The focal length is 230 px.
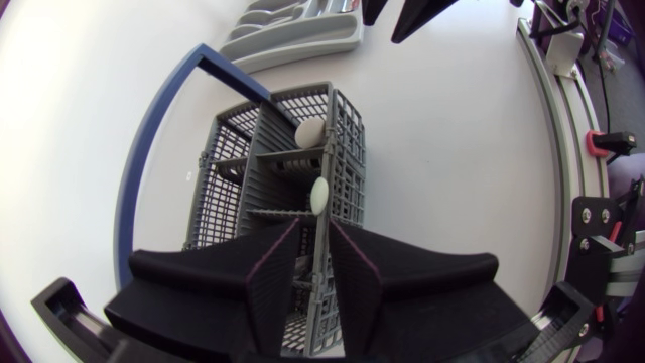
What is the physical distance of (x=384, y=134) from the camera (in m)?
0.273

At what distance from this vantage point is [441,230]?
0.205m

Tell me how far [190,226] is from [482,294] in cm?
23.9

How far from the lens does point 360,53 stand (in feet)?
1.115

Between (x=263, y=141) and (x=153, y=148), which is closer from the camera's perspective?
(x=263, y=141)

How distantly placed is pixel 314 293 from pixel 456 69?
319 millimetres

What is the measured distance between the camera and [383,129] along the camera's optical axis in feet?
0.908

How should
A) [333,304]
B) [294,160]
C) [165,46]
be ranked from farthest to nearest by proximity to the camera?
[165,46], [294,160], [333,304]

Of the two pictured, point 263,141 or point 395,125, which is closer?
point 263,141

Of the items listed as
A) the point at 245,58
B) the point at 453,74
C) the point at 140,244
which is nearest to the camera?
the point at 453,74

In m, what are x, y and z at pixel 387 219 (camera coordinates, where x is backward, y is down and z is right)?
(-0.237, 0.060, 0.082)

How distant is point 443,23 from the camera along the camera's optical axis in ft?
0.939

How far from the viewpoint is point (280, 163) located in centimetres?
20.7

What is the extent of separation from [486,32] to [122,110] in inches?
34.30

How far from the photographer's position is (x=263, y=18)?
0.511m

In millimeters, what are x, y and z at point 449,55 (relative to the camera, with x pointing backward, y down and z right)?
(-264, -159, 201)

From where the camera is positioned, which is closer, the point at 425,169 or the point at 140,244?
the point at 425,169

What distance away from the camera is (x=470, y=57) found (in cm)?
24.8

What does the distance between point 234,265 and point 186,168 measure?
0.486 metres

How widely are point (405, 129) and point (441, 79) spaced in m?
0.095

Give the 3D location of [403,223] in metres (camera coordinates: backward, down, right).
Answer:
(-0.227, 0.064, 0.098)

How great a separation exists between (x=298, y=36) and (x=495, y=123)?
15.18 inches

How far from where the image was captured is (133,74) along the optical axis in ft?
1.615
